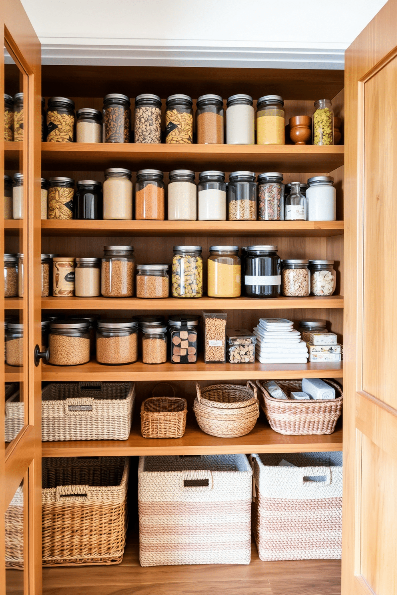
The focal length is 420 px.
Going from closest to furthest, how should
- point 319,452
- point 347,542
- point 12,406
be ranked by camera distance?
point 12,406 < point 347,542 < point 319,452

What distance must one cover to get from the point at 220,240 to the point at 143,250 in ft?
1.22

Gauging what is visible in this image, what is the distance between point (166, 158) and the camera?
5.55 feet

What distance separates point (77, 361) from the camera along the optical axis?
171 centimetres

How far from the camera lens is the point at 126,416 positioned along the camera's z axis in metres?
1.72

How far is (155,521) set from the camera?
5.64ft

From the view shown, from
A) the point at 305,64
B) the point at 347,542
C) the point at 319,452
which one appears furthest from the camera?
the point at 319,452

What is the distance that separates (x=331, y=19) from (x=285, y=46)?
179 millimetres

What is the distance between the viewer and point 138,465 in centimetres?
187

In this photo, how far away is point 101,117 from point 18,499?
1401 mm

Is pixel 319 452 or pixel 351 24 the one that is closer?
pixel 351 24

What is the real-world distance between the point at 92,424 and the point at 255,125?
1.41 m

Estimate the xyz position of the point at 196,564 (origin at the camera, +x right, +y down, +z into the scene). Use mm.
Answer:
(-9, 1106, 1743)

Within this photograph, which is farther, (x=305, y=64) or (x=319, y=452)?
(x=319, y=452)

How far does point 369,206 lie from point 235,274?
0.62 meters

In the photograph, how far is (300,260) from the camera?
1753 millimetres

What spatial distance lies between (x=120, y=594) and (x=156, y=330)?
999 millimetres

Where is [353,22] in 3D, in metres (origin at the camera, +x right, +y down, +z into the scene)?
(0.54, -0.96, 1.47)

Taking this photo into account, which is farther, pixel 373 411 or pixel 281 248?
pixel 281 248

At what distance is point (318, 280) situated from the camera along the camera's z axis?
181 cm

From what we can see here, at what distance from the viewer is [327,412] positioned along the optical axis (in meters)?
1.76

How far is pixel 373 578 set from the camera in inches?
47.8

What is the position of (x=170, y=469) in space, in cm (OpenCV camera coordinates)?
(-13, 81, 198)
